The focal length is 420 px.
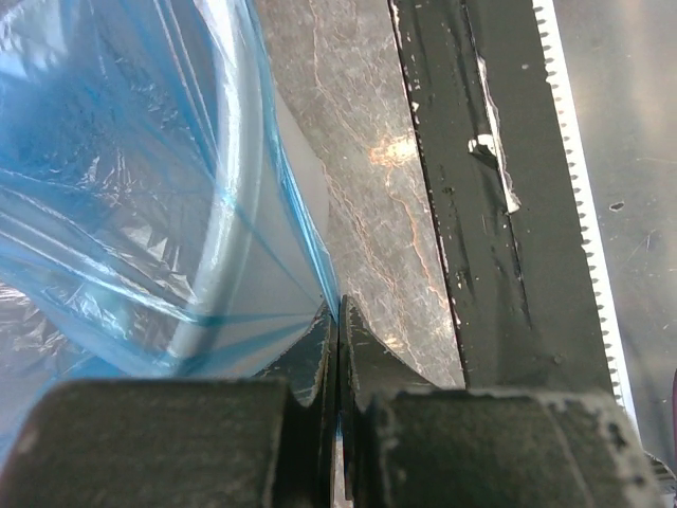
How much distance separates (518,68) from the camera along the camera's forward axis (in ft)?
1.125

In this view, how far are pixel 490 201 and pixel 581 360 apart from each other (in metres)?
0.153

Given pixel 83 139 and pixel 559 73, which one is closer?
pixel 83 139

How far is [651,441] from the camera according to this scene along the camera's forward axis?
0.342 metres

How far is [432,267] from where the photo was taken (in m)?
0.361

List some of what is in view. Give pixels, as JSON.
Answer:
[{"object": "blue film", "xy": [127, 191]}]

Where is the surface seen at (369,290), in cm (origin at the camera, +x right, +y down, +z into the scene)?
(2.2, 3.1, 36.9)

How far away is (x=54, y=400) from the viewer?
1.27 inches

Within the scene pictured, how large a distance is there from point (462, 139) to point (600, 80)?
4.66 inches

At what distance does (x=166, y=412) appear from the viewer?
1.26 inches

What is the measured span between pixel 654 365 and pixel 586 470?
398mm

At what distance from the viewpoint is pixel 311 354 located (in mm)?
94

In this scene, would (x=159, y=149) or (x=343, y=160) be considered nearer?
(x=159, y=149)

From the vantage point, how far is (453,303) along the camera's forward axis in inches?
14.16

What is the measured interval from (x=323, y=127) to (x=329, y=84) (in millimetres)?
39

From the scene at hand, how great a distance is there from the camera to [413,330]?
365 millimetres

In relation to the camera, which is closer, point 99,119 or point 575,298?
point 99,119

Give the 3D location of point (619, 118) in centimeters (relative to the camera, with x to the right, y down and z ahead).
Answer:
(22.4, -11.2, 33.5)
